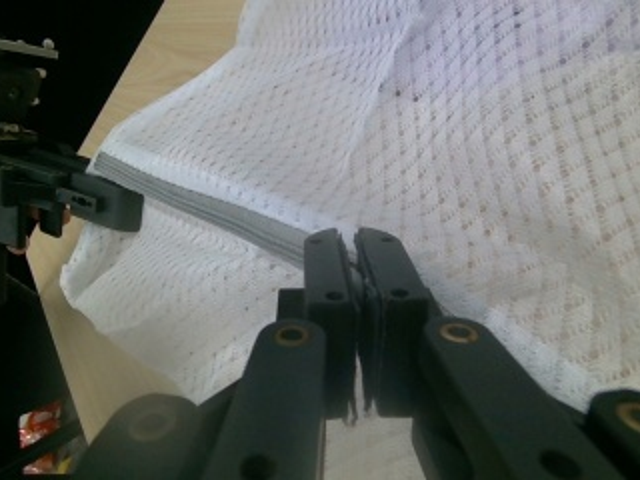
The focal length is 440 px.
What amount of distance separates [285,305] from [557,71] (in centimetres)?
11.6

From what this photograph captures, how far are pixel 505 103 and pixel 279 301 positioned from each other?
0.109m

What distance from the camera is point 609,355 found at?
9.2 cm

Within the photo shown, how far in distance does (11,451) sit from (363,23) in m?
1.612

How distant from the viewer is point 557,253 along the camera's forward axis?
12.2cm

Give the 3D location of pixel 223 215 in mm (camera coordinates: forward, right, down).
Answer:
(163, -37, -9)

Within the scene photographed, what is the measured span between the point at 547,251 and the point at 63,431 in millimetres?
1522

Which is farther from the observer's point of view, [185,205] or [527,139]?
[185,205]

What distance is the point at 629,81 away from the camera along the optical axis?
125 mm

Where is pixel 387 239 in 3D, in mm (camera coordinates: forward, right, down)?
(100, 15, 0)

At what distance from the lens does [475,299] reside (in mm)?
106

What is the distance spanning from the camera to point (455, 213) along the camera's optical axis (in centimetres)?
13.9

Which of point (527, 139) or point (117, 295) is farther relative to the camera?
point (117, 295)

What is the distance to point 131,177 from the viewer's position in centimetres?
19.0

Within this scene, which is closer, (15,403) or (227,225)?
(227,225)

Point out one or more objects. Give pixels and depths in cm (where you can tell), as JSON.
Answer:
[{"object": "mesh", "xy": [505, 151]}, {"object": "grey strip", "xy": [187, 205], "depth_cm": 17.5}]

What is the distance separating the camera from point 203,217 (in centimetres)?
17.2

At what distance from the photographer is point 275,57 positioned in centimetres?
22.8
